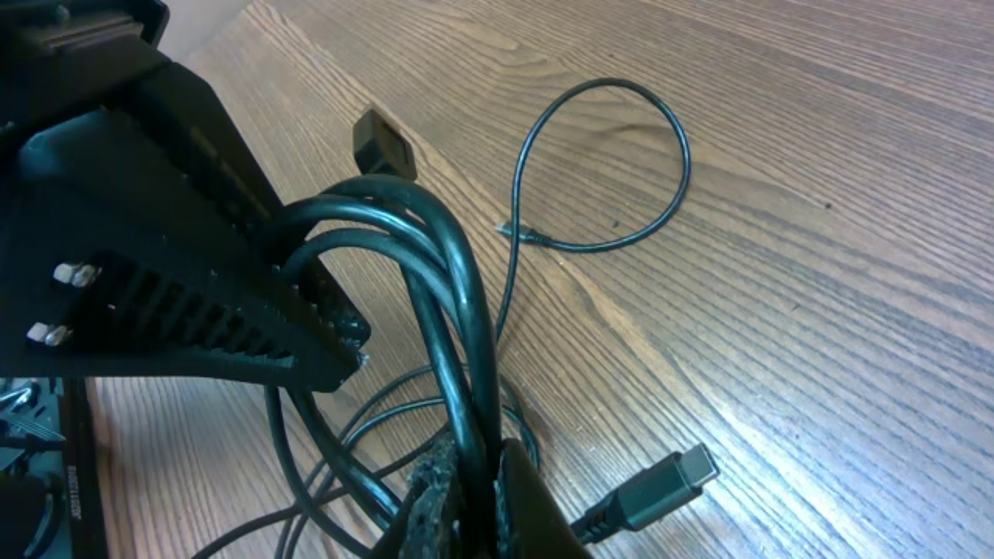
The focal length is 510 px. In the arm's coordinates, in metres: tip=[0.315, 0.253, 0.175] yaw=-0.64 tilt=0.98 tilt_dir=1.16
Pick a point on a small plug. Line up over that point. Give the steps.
Small plug: at (663, 486)
Where the gripper would land: (614, 523)
Offset right in the image ≈ 0.029 m
Offset up in the image ≈ -0.001 m
Image right, in the arm's axes = (cos(yaw), sin(yaw)) = (cos(-0.64), sin(-0.64)) = (0.802, -0.597)
Image up, in the arm's axes = (-sin(yaw), cos(yaw)) = (0.597, 0.802)
Move = offset right × image right + offset up × image up = 0.029 × (0.802, -0.597) + (-0.001) × (0.597, 0.802) = (0.023, -0.018) m
Goal = tip + move = (0.315, 0.253) + (0.023, -0.018) = (0.338, 0.235) m
Distance to move = √(0.023² + (-0.018)²) = 0.029 m
Already lined up (within 0.02 m)? 0.029 ≥ 0.02, so no
